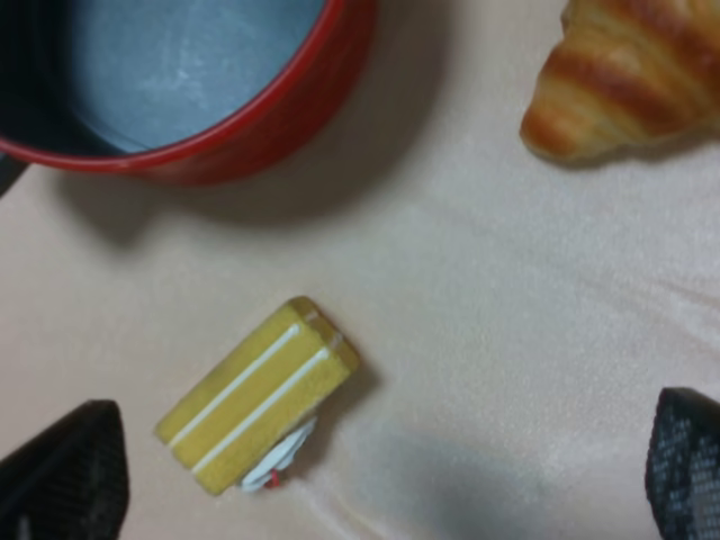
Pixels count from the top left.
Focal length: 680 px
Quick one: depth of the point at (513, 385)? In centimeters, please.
Close to 23.6 cm.
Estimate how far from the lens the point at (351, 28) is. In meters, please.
Around 0.204 m.
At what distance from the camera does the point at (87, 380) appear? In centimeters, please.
25.9 cm.
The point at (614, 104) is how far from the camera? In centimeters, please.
It's roughly 20.4 cm from the lens.
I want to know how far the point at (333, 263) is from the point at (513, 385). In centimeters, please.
Close to 7.6 cm.
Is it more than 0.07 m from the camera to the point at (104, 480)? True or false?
True.
